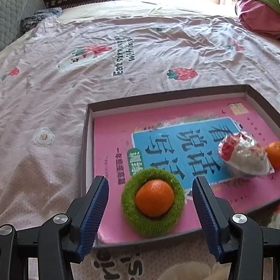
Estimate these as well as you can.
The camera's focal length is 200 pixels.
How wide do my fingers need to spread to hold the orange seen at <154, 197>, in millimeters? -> 40
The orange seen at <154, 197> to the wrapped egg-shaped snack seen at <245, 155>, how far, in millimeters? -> 109
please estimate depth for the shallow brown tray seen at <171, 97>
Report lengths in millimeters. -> 337
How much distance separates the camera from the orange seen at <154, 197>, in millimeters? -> 186
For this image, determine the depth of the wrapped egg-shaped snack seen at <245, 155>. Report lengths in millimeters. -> 201
